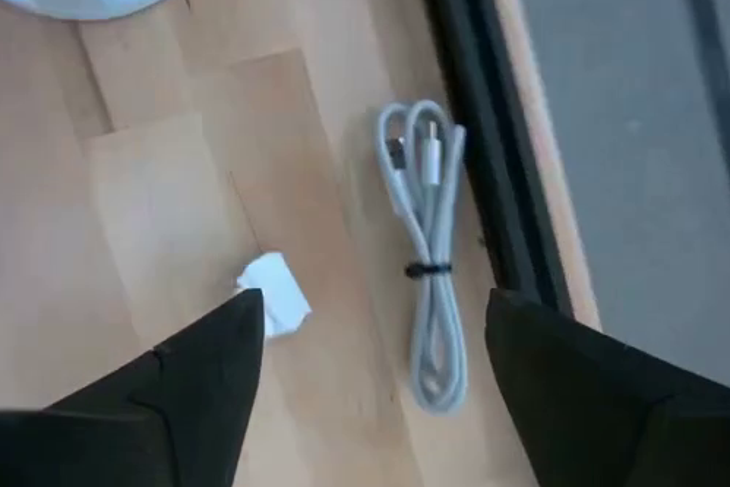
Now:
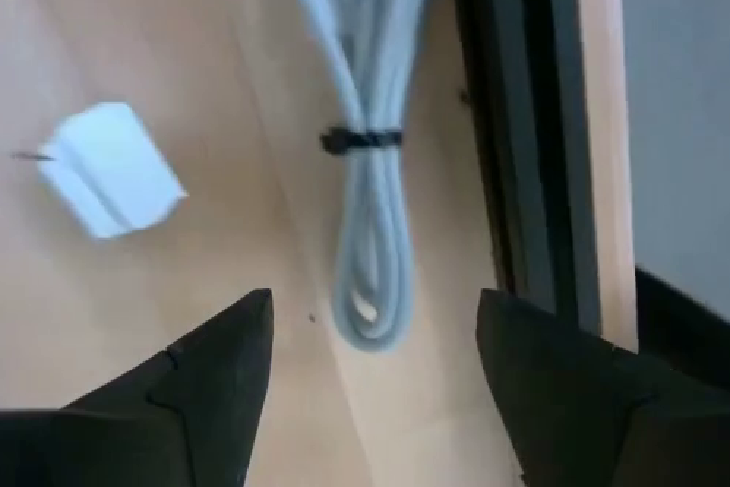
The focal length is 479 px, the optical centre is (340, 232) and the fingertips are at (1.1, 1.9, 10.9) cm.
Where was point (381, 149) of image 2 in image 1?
[441, 274]
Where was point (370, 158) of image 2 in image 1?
[436, 280]
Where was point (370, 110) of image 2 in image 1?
[434, 253]
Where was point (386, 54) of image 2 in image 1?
[442, 222]
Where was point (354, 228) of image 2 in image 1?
[425, 328]
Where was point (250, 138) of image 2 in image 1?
[355, 274]
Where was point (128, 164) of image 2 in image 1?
[280, 289]
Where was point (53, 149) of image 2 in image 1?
[241, 281]
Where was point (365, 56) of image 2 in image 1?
[429, 223]
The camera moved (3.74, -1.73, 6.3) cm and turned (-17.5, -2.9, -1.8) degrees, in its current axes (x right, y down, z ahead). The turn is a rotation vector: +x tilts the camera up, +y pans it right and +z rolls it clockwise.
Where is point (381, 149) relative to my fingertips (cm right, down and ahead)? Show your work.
Match in image 1: (441, 274)
Lens distortion: small
With the camera's turn undone = (441, 274) rotated by (17.5, 2.9, 1.8) degrees = (470, 129)
Shift in x = 470 - 381 = 89 px
Pixels from centre = 470 - 340 = 130 px
Depth = (focal length · move right - pixels from centre · move ahead) / shift = (479 · 3.74 - 130 · 6.3) / 89 = (1791.46 - 819) / 89 = 972.46 / 89 = 10.9 cm
Right of the camera = (x - centre x) · depth / focal length = (381 - 340) · 10.9 / 479 = 0.9 cm
Down from the camera = (y - centre y) · depth / focal length = (149 - 232) · 10.9 / 479 = -1.9 cm
From the fingertips = (right, down, depth) - fingertips = (0.9, -1.9, 10.9) - (1.1, 1.9, 10.9) = (-0.2, -3.8, 0.0) cm
If I closed now, would that point be between the fingertips? no
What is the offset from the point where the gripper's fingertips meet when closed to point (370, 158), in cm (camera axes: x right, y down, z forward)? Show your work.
Match in image 1: (436, 280)
Lens distortion: small
With the camera's turn undone = (436, 280) rotated by (17.5, 2.9, 1.8) degrees = (464, 135)
Shift in x = 464 - 370 = 94 px
Pixels from centre = 464 - 340 = 124 px
Depth = (focal length · move right - pixels from centre · move ahead) / shift = (479 · 3.74 - 124 · 6.3) / 94 = (1791.46 - 781.2) / 94 = 1010.26 / 94 = 10.7 cm
Right of the camera = (x - centre x) · depth / focal length = (370 - 340) · 10.7 / 479 = 0.7 cm
Down from the camera = (y - centre y) · depth / focal length = (158 - 232) · 10.7 / 479 = -1.7 cm
From the fingertips = (right, down, depth) - fingertips = (0.7, -1.7, 10.7) - (1.1, 1.9, 10.9) = (-0.4, -3.6, -0.2) cm
If I closed now, would that point be between the fingertips? no
